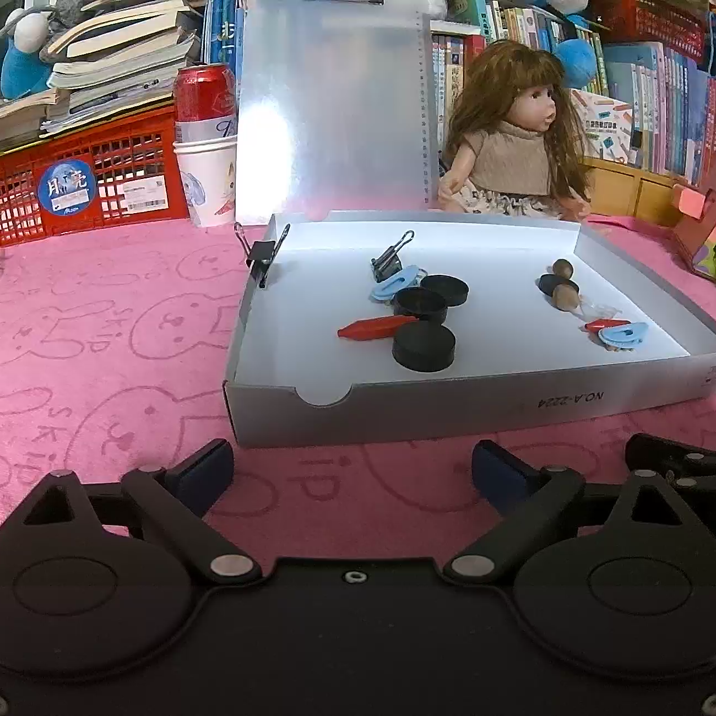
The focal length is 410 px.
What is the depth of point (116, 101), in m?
0.355
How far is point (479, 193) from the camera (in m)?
0.442
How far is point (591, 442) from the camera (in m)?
0.167
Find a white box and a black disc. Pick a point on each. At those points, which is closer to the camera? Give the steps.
White box: at (502, 376), depth ≈ 15.3 cm
Black disc: at (423, 346), depth ≈ 21.1 cm
Compare the depths: 15.3 < 21.1
Answer: white box
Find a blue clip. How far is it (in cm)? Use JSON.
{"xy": [407, 277], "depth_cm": 26.9}
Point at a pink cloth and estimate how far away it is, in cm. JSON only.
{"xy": [86, 356], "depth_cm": 21.7}
